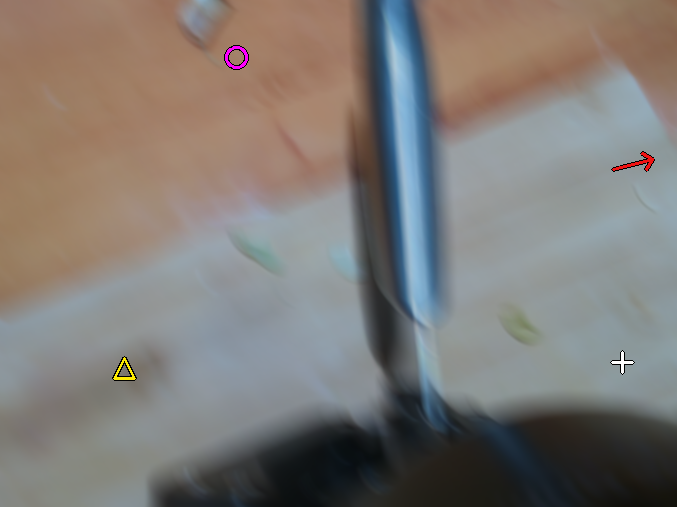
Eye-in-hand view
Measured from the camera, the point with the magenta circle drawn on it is 31 cm away.
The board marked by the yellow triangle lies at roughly 25 cm from the camera.
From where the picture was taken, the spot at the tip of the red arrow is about 29 cm away.
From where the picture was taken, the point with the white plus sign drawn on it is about 27 cm away.
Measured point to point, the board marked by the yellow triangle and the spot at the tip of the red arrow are 24 cm apart.
